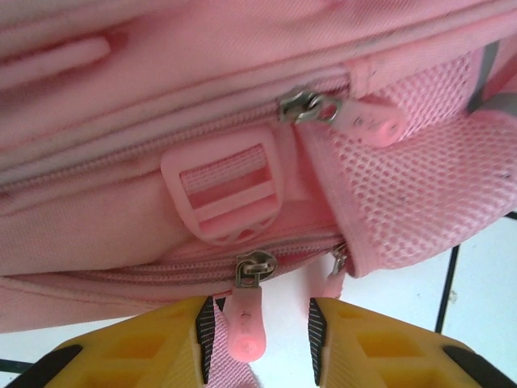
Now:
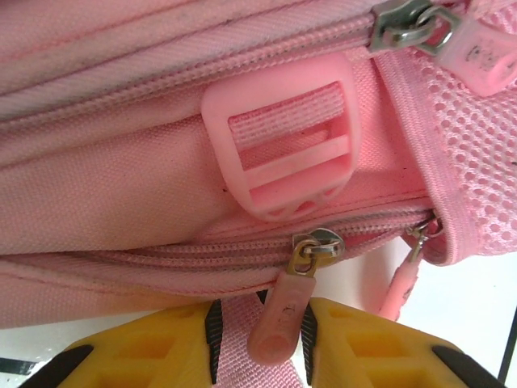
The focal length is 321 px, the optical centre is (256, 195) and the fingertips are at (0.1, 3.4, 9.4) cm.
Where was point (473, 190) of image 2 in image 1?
[370, 219]
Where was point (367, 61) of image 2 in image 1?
[287, 125]
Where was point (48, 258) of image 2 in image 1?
[47, 277]
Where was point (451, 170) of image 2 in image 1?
[353, 204]
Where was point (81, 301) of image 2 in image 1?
[72, 310]
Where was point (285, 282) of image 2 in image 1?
[238, 292]
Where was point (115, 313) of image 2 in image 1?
[98, 319]
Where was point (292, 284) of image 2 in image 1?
[243, 294]
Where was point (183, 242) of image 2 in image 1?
[152, 263]
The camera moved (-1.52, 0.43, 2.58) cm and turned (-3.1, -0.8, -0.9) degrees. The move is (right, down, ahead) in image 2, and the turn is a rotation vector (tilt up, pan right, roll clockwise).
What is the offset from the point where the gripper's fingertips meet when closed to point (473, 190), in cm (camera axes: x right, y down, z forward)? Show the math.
In image 1: (370, 219)
Lens distortion: small
Without the rotation = (370, 219) rotated by (3.1, 0.8, 0.9) degrees = (374, 203)
Parallax in x = 374 - 473 = -99 px
Pixels from centre = 374 - 256 = 118 px
Depth = (focal length * move right - pixels from centre * move ahead) / parallax = (321 * (-1.52) - 118 * 2.58) / (-99) = (-487.92 - 304.44) / (-99) = -792.36 / (-99) = 8.0 cm
Right of the camera = (x - centre x) * depth / focal length = (473 - 256) * 8.0 / 321 = 5.4 cm
Down from the camera = (y - centre y) * depth / focal length = (190 - 195) * 8.0 / 321 = -0.1 cm
From the fingertips = (right, down, depth) - fingertips = (5.4, -0.1, 8.0) - (0.1, 3.4, 9.4) = (5.3, -3.5, -1.4) cm
Between the fingers? no
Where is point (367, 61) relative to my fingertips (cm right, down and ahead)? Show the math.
In image 1: (287, 125)
Lens distortion: small
Without the rotation = (287, 125) rotated by (3.1, 0.8, 0.9) degrees = (293, 107)
Parallax in x = 293 - 367 = -74 px
Pixels from centre = 293 - 256 = 37 px
Depth = (focal length * move right - pixels from centre * move ahead) / parallax = (321 * (-1.52) - 37 * 2.58) / (-74) = (-487.92 - 95.46) / (-74) = -583.38 / (-74) = 7.9 cm
Right of the camera = (x - centre x) * depth / focal length = (367 - 256) * 7.9 / 321 = 2.7 cm
Down from the camera = (y - centre y) * depth / focal length = (61 - 195) * 7.9 / 321 = -3.3 cm
From the fingertips = (right, down, depth) - fingertips = (2.7, -3.3, 7.9) - (0.1, 3.4, 9.4) = (2.6, -6.7, -1.5) cm
Between the fingers? no
